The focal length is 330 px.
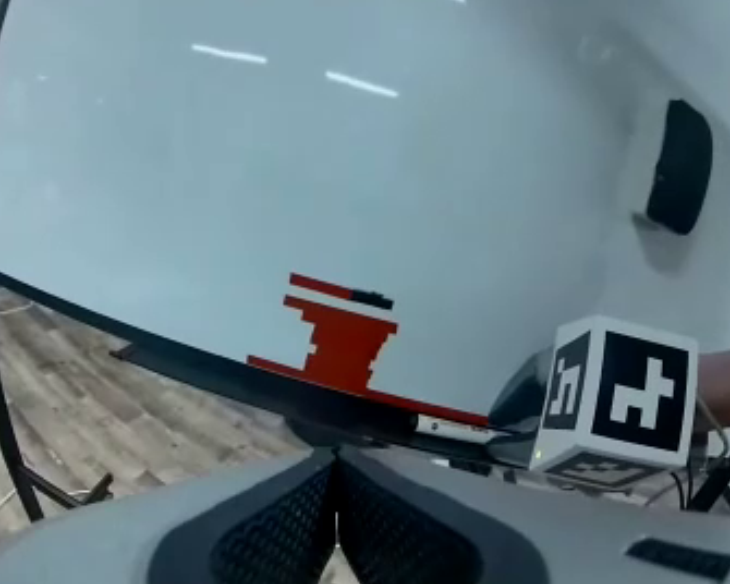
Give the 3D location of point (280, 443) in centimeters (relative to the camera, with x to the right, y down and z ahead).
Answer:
(-36.3, 67.3, 134.5)

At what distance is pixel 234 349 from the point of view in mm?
299

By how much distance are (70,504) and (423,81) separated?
33.11 inches

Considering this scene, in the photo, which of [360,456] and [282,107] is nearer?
[360,456]

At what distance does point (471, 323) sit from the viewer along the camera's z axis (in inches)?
11.42

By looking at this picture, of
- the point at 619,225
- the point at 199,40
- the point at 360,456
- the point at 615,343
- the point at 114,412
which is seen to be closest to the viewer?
the point at 360,456

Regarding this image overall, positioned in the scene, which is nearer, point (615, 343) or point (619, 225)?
point (615, 343)

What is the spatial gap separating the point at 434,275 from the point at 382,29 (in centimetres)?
21.1

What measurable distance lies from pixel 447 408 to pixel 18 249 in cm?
53.5

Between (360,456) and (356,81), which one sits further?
(356,81)

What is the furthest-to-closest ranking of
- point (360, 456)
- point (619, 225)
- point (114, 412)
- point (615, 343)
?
point (114, 412) > point (619, 225) > point (615, 343) > point (360, 456)

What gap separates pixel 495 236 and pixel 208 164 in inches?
10.08

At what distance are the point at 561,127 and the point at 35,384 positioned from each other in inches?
72.55

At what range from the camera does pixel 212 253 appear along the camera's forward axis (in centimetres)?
27.7

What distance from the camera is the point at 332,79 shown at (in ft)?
0.78

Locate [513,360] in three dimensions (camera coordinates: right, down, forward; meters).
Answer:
(0.140, 0.064, 0.299)

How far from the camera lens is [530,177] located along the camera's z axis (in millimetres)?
258

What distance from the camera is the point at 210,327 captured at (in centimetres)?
29.4

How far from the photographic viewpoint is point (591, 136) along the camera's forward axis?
9.72 inches

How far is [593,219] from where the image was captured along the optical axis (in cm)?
26.5

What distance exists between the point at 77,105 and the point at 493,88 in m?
0.40

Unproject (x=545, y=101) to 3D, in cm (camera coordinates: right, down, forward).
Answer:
(15.6, -15.9, 24.1)

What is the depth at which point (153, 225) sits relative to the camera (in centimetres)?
27.0
